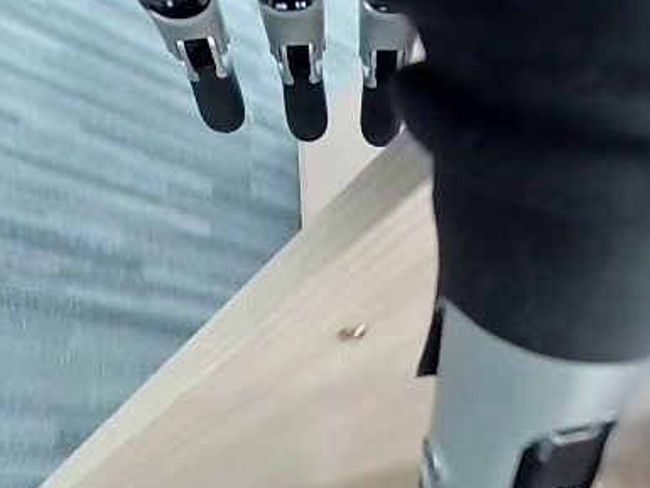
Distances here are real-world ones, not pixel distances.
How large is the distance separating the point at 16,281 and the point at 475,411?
796 millimetres

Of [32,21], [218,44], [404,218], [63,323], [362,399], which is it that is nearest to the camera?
[404,218]

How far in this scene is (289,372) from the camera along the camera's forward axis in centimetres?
16.9

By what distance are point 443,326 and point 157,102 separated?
1115mm

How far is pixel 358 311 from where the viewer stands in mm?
149

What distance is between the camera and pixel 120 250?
2.802 ft

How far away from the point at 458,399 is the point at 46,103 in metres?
1.020

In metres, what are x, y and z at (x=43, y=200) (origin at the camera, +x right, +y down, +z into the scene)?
(-0.427, -0.068, 0.826)

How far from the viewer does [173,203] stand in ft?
3.162

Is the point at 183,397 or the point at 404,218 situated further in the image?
the point at 183,397

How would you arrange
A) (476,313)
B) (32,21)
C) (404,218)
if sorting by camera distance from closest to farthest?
(476,313)
(404,218)
(32,21)

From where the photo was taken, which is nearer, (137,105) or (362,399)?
(362,399)

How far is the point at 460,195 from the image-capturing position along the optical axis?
59 mm

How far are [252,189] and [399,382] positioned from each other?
0.942 m

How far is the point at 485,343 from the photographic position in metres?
0.066

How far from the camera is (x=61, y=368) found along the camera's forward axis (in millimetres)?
713

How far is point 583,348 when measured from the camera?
6.0 centimetres

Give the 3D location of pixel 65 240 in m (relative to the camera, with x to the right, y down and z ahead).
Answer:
(-0.386, -0.006, 0.810)

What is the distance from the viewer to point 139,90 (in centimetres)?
107.2

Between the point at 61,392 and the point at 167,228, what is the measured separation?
322 mm

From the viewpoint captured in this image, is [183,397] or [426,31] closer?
[426,31]

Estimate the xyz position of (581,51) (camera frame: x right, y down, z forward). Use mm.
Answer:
(22, -17, 43)

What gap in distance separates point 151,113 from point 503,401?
3.578ft
